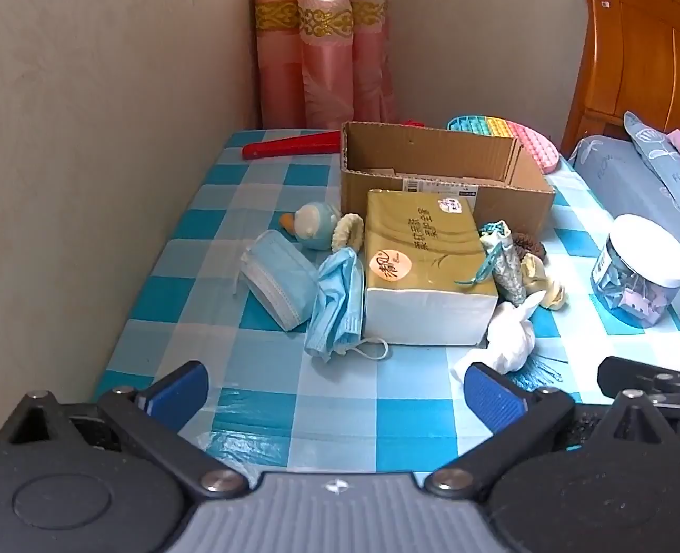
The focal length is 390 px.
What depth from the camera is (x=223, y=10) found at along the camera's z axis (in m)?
0.466

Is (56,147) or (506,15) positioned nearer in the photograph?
(56,147)

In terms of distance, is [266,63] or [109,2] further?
[266,63]

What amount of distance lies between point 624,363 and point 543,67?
1305mm

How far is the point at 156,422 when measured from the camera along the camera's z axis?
0.078m

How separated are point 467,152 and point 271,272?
0.309 m

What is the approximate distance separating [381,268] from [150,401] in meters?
0.201

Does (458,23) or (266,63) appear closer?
(266,63)

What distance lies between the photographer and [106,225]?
280 millimetres

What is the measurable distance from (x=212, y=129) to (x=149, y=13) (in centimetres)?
23.1

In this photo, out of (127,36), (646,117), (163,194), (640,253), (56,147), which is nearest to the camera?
(56,147)

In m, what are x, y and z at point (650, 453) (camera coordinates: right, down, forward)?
(0.062, 0.036, 0.054)

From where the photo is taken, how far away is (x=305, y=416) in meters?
0.258

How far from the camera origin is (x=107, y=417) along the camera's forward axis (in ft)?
0.256

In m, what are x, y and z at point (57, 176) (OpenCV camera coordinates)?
(-0.191, -0.067, 0.209)

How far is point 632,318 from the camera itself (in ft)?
1.026

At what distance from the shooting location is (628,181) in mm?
791

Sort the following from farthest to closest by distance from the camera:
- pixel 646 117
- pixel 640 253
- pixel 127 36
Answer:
1. pixel 646 117
2. pixel 640 253
3. pixel 127 36

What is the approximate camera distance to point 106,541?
39 mm

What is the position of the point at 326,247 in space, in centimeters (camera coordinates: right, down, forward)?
(-1.3, -2.7, 36.8)

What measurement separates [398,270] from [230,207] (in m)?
0.249

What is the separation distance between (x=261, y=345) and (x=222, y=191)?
246mm

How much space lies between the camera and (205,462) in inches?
2.57
